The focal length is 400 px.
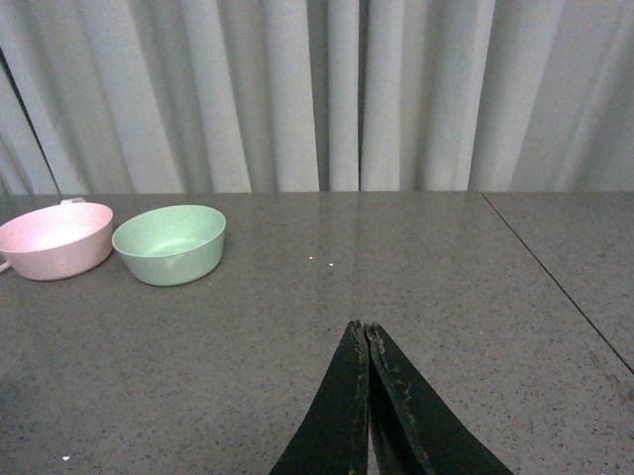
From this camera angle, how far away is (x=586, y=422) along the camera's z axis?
26.8cm

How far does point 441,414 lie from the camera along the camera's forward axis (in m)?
0.07

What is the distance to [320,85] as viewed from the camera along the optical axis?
0.57 m

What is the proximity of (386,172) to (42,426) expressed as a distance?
20.34 inches

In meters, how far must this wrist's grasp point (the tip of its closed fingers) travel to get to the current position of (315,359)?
0.23

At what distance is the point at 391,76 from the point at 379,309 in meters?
0.34

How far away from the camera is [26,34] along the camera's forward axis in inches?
20.74

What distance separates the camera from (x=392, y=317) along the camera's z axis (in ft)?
1.20

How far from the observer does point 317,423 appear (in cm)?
6.4

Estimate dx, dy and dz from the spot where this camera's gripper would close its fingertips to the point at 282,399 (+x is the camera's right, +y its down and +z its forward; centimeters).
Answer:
(-3.3, 9.3, 18.9)

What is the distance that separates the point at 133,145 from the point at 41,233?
0.656ft

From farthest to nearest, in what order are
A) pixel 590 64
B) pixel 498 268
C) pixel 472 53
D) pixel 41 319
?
1. pixel 590 64
2. pixel 472 53
3. pixel 498 268
4. pixel 41 319

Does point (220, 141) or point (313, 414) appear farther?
point (220, 141)

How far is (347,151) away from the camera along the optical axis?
59.8 cm

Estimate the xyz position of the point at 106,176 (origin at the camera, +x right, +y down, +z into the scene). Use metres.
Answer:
(-0.352, -0.110, 0.654)

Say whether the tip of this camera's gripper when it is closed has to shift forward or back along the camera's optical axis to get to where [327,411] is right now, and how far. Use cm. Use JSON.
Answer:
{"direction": "back", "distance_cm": 3.3}

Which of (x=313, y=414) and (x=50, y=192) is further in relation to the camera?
(x=50, y=192)

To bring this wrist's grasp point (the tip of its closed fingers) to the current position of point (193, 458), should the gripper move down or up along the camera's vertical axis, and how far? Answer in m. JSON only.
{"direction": "down", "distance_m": 0.117}

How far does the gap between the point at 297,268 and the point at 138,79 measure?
0.36 m

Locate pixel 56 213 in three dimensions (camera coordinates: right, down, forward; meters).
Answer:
(-0.318, -0.036, 0.478)

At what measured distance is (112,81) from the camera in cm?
55.0

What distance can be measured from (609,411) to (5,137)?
0.80 m

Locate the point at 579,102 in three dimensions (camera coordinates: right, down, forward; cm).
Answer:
(38.8, -20.8, 57.9)

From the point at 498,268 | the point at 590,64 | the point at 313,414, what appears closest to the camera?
the point at 313,414

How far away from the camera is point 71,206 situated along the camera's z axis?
18.99 inches

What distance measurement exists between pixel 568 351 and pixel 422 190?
0.38 m

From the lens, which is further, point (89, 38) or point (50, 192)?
point (50, 192)
